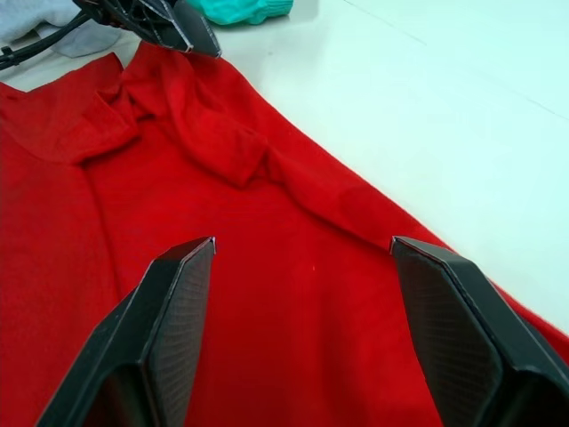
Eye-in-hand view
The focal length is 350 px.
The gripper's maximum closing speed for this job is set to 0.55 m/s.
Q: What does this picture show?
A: A gripper with two dark fingers is held over a red cloth item on a white surface, with another dark device and some grey and teal fabric near the top edge.
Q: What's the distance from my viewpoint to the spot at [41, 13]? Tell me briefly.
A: Somewhere near 13.2 inches.
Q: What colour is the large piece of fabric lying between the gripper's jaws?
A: Red
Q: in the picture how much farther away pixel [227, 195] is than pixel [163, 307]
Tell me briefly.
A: Something like 6.0 inches.
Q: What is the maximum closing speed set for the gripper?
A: The gripper's maximum closing speed is set to 0.55 m/s.
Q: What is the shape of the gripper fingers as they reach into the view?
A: Tapered, narrowing towards the tips
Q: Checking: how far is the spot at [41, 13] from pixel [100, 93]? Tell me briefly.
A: approx 6.3 inches
